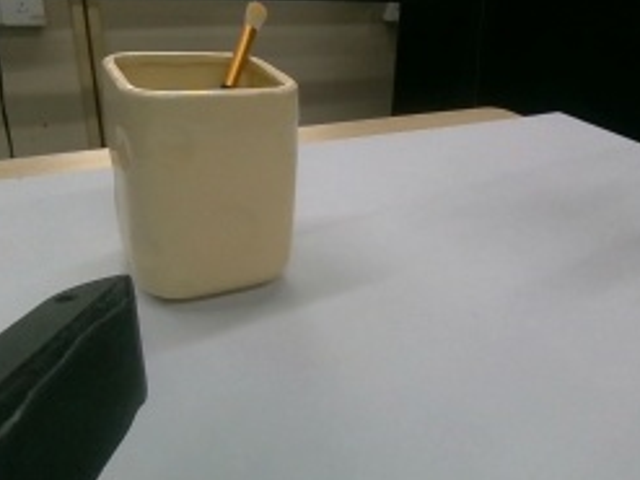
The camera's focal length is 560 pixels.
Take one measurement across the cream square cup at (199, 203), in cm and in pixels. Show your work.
Real span ≈ 13.4 cm
Edges: (199, 53), (199, 297)
Apparent span = 297 − 53 = 244 px
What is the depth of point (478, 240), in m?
0.390
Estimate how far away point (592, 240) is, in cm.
40.7
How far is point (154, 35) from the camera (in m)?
1.448
